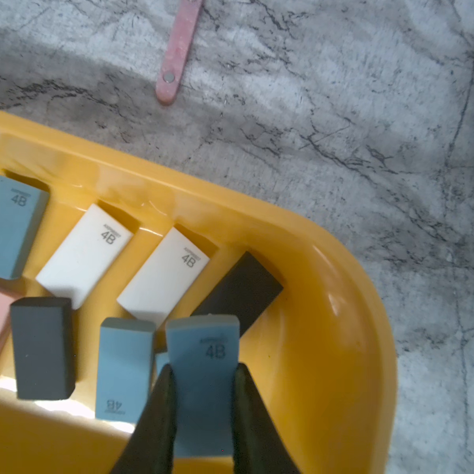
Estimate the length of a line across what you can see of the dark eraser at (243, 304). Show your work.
Physical size ≈ 2.5 cm
Endpoints: (219, 282), (258, 317)
Apparent size = sqrt((258 - 219)^2 + (317 - 282)^2) = 52 px
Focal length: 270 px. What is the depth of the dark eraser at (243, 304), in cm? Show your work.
Distance = focal length * physical size / apparent size = 270 * 2.5 / 52 = 13.0 cm
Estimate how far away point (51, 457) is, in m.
0.132
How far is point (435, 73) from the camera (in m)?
0.167
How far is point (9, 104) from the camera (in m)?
0.148
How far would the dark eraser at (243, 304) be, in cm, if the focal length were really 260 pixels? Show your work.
Distance = focal length * physical size / apparent size = 260 * 2.5 / 52 = 12.5 cm
